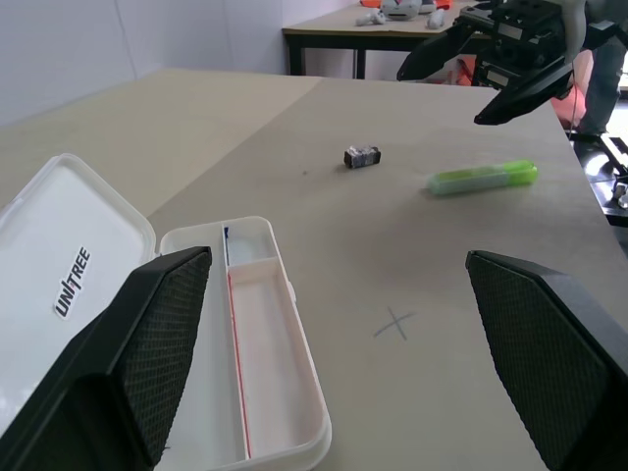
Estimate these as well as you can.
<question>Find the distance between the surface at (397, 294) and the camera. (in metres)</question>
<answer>Around 0.251m.</answer>
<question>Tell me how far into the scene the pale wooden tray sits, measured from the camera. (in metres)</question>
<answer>I don't see any pale wooden tray in this image.</answer>
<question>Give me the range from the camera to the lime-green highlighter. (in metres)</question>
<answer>Around 0.368m.</answer>
